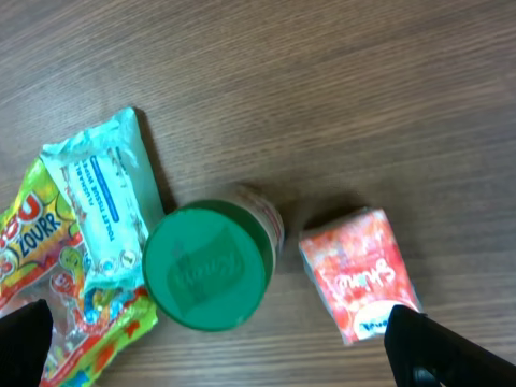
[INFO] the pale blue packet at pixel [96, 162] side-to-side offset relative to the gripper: Left 8.5 cm.
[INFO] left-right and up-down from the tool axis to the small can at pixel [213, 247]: Left 0.3 cm / down 2.5 cm.
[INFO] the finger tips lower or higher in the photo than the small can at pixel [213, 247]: Lower.
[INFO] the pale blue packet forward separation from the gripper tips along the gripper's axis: 15.5 cm.
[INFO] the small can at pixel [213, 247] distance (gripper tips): 7.7 cm.
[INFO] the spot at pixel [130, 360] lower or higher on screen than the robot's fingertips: Lower.
